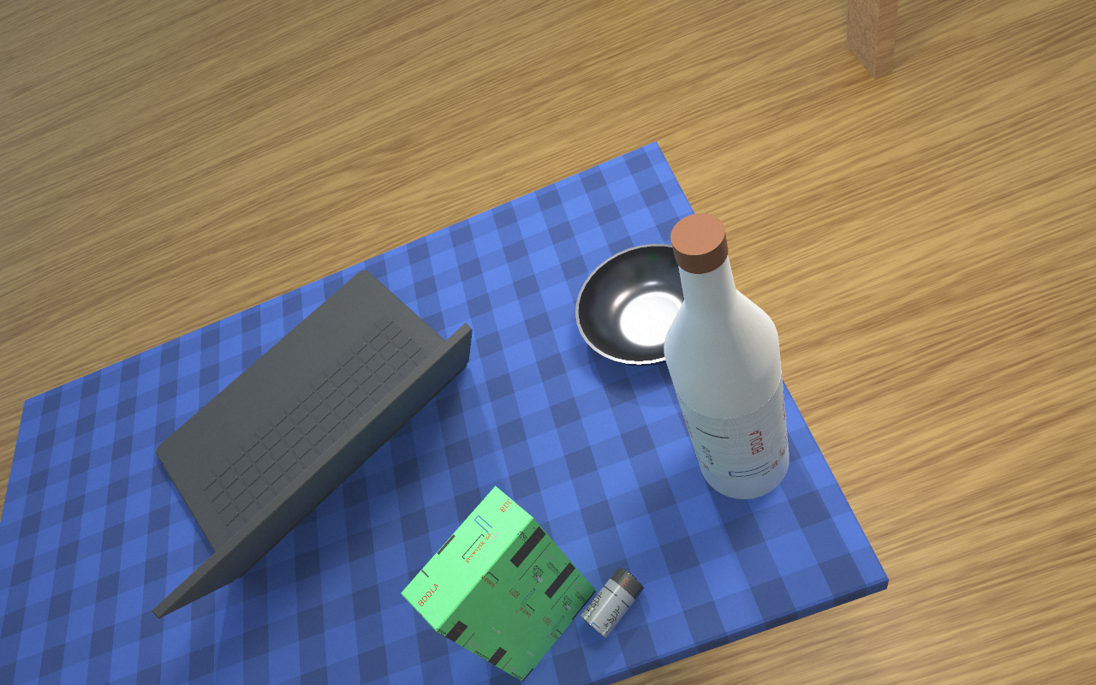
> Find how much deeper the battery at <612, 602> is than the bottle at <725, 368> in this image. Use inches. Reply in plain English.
4.7 inches farther.
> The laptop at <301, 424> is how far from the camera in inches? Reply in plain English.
The laptop at <301, 424> sits about 32.1 inches away.
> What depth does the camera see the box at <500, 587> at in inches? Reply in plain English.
Roughly 20.3 inches.
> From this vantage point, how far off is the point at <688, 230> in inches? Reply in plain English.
17.0 inches.
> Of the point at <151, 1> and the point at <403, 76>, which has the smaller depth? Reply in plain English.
I'd say the point at <403, 76>.
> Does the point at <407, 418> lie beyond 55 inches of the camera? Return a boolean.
False
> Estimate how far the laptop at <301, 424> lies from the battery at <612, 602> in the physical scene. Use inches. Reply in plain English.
It comes to 15.4 inches.
